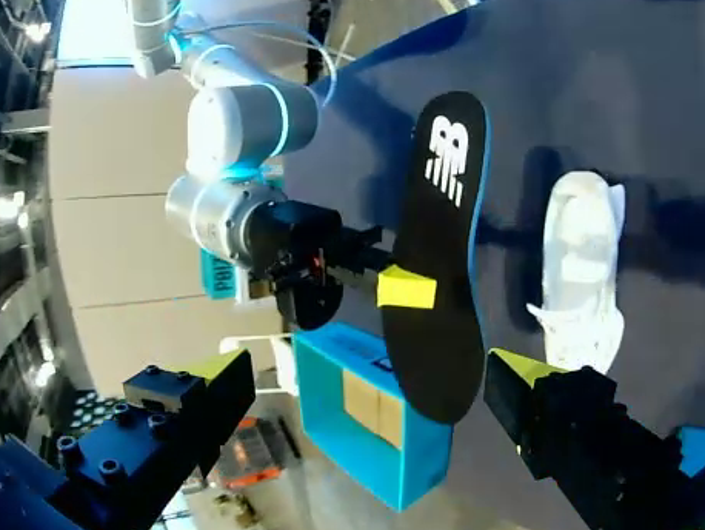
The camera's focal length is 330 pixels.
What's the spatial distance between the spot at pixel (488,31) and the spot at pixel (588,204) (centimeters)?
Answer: 34.1 centimeters
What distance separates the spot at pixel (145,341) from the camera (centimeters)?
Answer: 203.1 centimeters
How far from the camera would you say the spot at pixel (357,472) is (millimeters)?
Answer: 638 millimeters
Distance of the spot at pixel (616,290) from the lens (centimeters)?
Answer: 31.6 centimeters
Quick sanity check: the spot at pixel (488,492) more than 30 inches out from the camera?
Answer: no
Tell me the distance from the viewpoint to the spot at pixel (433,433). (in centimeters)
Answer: 52.6 centimeters
